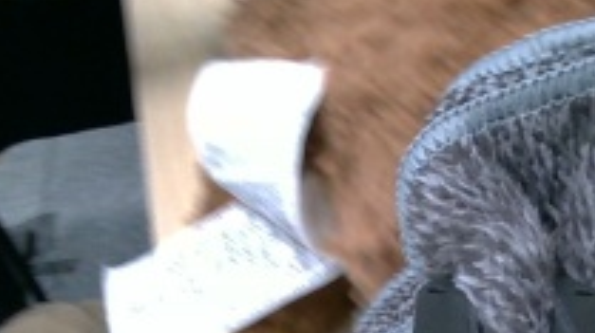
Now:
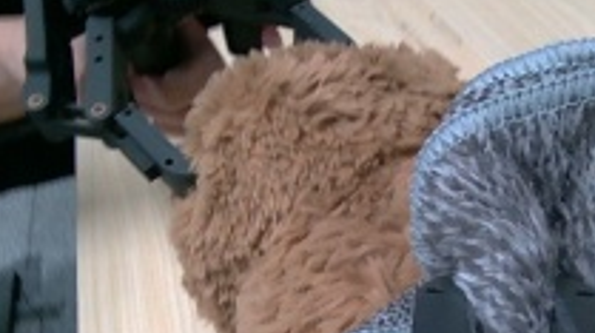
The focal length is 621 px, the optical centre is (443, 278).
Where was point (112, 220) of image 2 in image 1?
[180, 82]
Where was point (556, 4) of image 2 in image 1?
out of view
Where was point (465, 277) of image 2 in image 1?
moved
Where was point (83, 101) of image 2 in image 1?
out of view
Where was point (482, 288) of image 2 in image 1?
moved
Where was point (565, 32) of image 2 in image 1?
out of view
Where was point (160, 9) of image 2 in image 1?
out of view
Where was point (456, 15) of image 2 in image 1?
out of view
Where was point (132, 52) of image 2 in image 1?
out of view
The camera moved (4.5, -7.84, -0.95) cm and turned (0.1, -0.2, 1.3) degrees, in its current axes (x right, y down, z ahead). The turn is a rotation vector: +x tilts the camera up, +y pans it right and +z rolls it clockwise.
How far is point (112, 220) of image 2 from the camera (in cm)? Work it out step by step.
Match in image 1: (180, 82)
Lens distortion: small
Without the rotation = (180, 82) rotated by (-0.1, 0.2, -1.3) degrees = (178, 89)
Disparity in y = 89 - 220 = -131 px
Pixels from centre = 89 - 278 = -189 px
Depth = (focal length · move down - pixels from centre · move ahead) / disparity = (621 · (-7.84) - (-189) · (-0.95)) / (-131) = (-4868.64 - 179.55) / (-131) = -5048.19 / (-131) = 38.5 cm
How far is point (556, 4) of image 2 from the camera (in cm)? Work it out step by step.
Match in image 1: out of view, so can't triangulate
Depth by eye ≈ 46.7 cm
